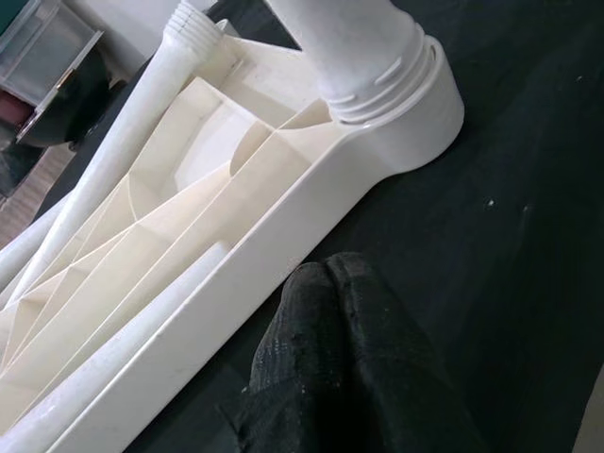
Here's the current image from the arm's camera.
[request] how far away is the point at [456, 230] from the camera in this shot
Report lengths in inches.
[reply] roughly 6.3 in
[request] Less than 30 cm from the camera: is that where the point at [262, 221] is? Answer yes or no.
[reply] yes
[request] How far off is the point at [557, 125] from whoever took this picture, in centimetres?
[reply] roughly 15.7 cm
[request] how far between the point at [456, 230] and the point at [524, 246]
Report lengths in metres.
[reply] roughly 0.027 m
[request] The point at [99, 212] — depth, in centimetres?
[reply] roughly 34.3 cm
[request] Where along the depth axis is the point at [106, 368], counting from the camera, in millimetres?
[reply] roughly 184 mm
